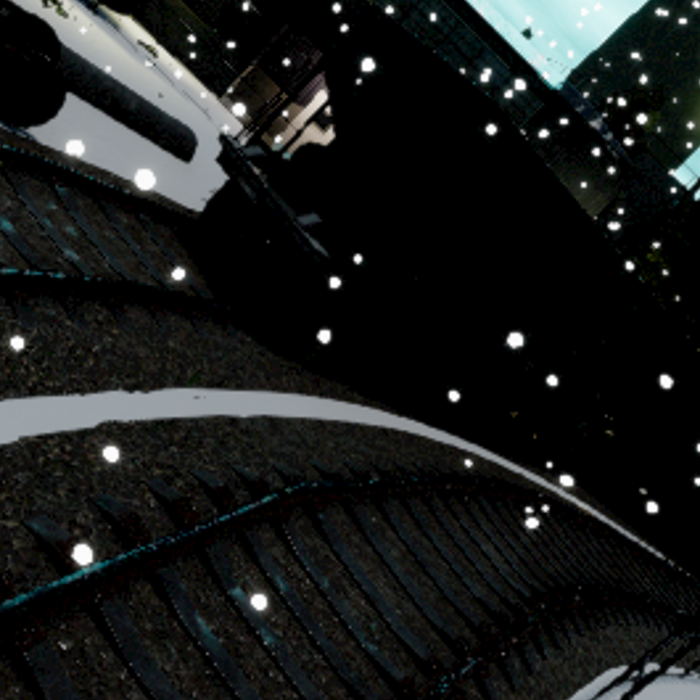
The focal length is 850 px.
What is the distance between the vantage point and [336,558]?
27.5 ft

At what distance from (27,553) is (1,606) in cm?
84

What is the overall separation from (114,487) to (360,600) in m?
2.86

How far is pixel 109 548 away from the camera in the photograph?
576 centimetres

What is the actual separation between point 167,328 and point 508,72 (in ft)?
70.7

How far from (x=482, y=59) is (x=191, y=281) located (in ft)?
64.1

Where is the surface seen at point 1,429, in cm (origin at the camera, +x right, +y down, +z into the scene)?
(-249, 54, 593)

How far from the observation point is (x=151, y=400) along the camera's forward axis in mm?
8041

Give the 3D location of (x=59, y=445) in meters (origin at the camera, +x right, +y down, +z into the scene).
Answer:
(-2.19, 0.69, 6.32)

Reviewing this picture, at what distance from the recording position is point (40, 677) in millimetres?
4461

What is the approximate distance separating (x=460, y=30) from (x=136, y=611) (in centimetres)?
2516

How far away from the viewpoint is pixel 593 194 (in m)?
28.7

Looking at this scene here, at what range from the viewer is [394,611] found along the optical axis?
853 cm

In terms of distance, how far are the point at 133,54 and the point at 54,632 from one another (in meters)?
19.8

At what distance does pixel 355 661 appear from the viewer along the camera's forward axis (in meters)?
7.24

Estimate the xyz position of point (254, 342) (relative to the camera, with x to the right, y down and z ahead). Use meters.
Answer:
(-1.29, -0.15, 11.22)

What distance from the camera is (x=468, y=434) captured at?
56.9 ft

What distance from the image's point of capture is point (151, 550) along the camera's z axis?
18.4 feet
